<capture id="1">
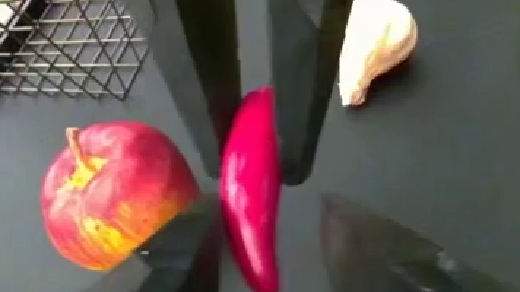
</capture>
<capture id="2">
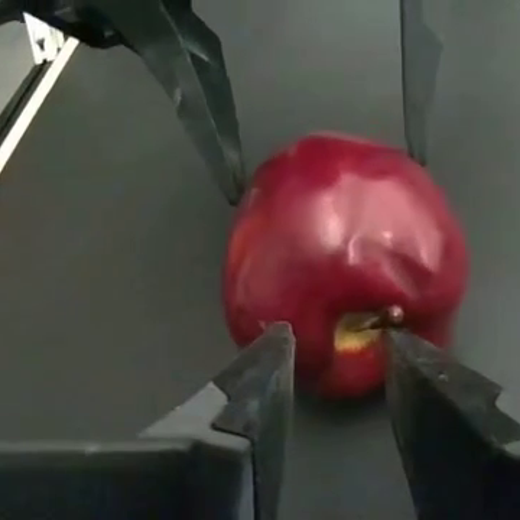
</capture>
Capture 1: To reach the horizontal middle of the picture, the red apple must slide right.
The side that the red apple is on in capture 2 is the right.
